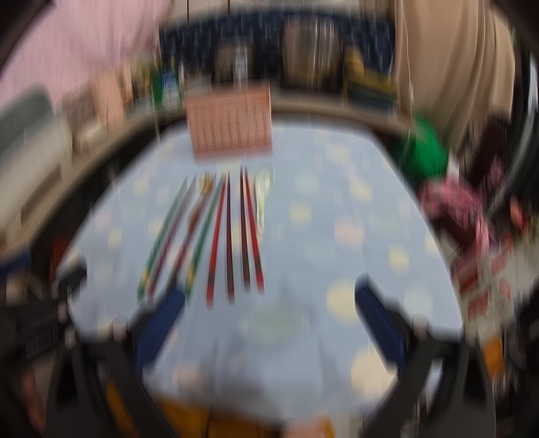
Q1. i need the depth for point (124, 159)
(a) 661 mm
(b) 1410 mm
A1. (a) 661 mm

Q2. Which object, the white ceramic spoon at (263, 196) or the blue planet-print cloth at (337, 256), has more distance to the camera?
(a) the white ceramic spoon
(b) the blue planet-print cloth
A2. (a) the white ceramic spoon

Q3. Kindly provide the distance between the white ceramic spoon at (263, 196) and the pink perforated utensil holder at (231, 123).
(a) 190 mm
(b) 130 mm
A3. (a) 190 mm

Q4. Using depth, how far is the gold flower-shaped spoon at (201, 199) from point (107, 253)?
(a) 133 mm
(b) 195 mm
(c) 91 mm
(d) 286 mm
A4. (b) 195 mm

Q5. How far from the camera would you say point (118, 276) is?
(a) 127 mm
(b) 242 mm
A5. (b) 242 mm

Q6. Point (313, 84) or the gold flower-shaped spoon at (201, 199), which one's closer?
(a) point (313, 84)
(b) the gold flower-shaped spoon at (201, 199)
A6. (b) the gold flower-shaped spoon at (201, 199)

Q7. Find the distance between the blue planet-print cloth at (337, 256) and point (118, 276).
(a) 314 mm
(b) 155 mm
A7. (a) 314 mm

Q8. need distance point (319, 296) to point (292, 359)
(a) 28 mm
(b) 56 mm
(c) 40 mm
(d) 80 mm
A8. (d) 80 mm

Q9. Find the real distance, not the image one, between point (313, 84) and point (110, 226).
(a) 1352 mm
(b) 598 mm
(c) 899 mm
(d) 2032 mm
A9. (c) 899 mm

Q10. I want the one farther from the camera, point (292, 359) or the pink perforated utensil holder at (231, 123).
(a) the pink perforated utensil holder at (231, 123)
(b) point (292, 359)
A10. (a) the pink perforated utensil holder at (231, 123)

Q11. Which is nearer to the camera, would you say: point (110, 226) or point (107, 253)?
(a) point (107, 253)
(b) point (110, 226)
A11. (a) point (107, 253)

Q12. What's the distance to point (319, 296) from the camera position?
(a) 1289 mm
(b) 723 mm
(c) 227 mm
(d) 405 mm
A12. (c) 227 mm

